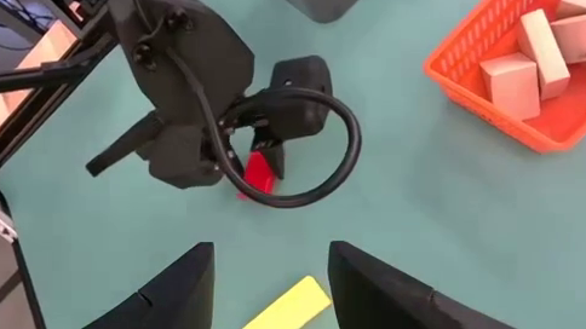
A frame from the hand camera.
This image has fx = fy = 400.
The pale pinkish-tan block @ x=510, y=76: how far in front of the fingers, along the direction the hand points (inches)? Round it. Number only. -> 8
Give me the side offset to the pale pinkish-tan block @ x=510, y=76, measured from the fingertips. Report lengths in inches. Round it. Number only. Positive means right. -> 7
With a tolerance of 1 in, is the gripper pointed at the red bar block @ x=260, y=175? -> No
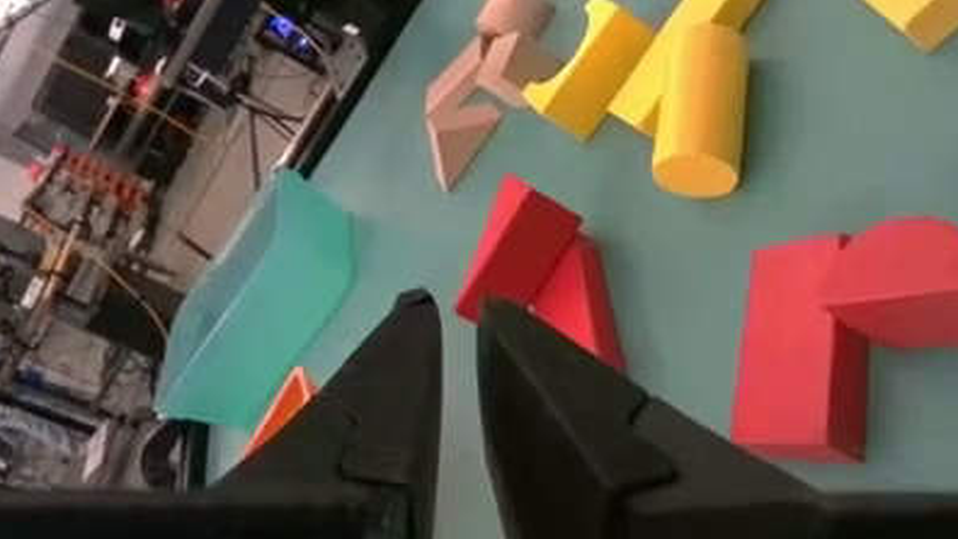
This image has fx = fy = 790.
Give me the side offset to the red block @ x=799, y=409, measured from the fingertips. Report lengths in inches. Round it. Number only. Use signs: + is right. -> 3
